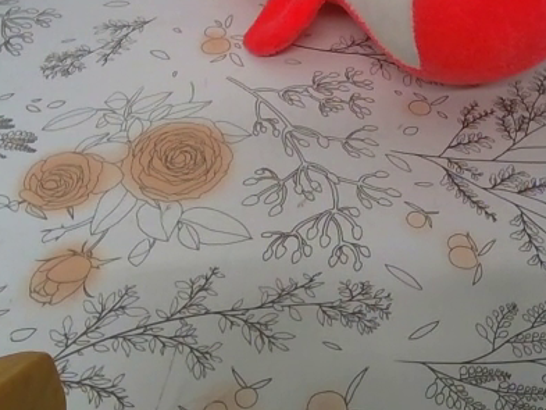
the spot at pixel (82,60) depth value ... 24cm
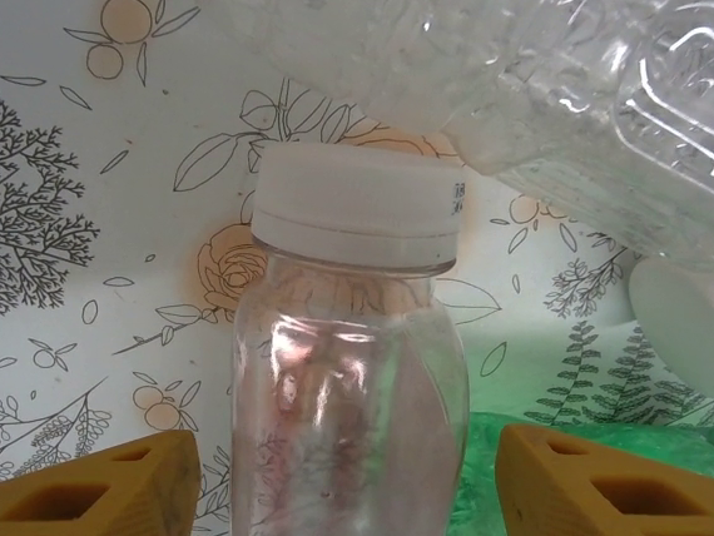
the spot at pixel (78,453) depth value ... 14cm
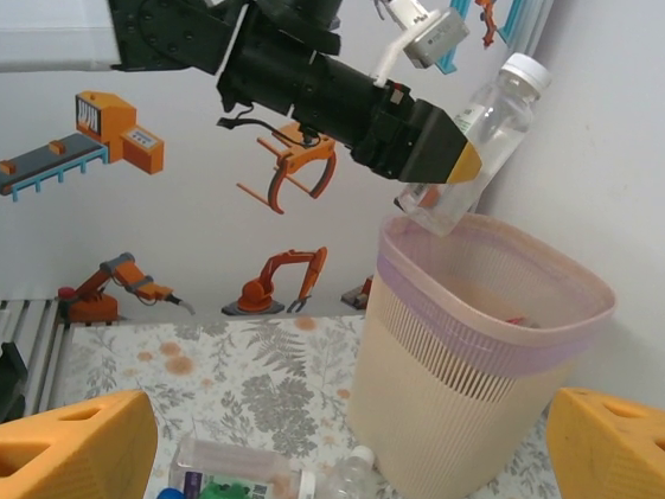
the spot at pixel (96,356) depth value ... 69cm
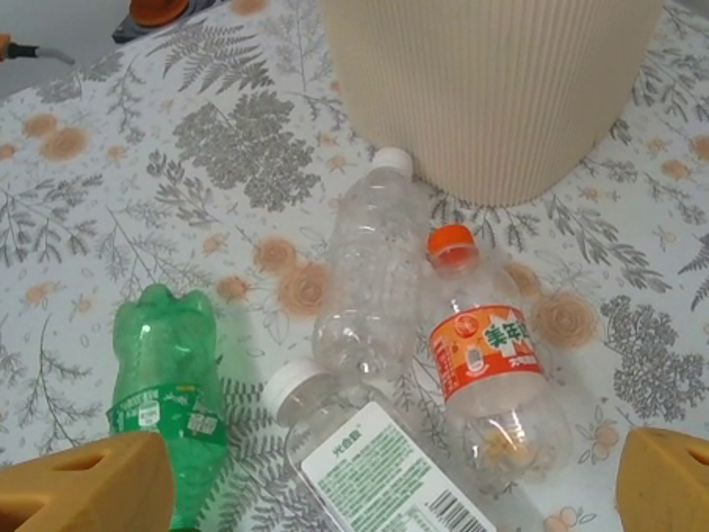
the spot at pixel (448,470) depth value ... 32cm
